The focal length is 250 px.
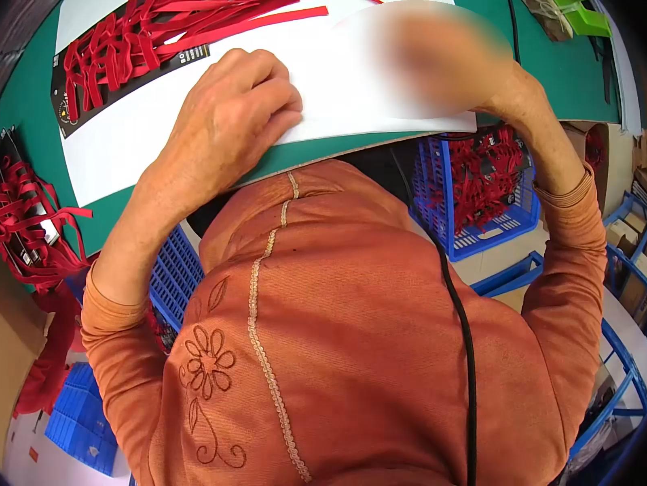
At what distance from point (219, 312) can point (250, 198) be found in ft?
0.60

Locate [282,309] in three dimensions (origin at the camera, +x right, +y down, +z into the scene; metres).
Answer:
(-0.028, 0.045, 0.161)

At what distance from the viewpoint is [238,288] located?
0.564ft

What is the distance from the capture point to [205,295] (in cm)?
17.5

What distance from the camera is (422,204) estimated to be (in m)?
0.88

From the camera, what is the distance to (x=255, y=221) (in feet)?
0.85

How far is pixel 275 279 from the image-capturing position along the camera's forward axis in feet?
0.57

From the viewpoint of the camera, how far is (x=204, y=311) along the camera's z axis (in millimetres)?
162

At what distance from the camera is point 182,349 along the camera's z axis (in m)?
0.16

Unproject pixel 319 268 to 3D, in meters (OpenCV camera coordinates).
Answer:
(-0.003, 0.018, 0.175)

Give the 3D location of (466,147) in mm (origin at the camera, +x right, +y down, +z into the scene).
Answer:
(474, -312, 677)

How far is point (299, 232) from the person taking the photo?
21.1cm

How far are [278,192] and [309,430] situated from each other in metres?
0.26

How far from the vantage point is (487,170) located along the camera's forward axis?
67.1 centimetres

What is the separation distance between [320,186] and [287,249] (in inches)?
4.66

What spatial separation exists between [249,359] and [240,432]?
5.0 centimetres
